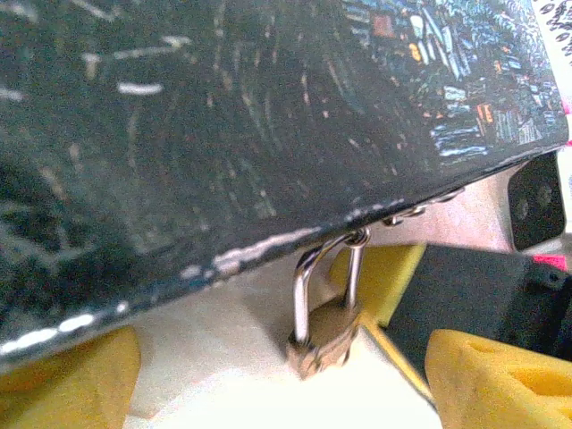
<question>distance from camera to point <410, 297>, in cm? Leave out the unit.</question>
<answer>12.2</answer>
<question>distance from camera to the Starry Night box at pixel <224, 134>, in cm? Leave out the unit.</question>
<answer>4.9</answer>
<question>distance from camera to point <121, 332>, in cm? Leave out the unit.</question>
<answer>8.6</answer>
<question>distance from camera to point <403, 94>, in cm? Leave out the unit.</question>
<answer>6.5</answer>
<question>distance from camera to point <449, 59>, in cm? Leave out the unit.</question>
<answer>7.8</answer>
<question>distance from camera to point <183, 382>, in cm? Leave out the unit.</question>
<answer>11.2</answer>
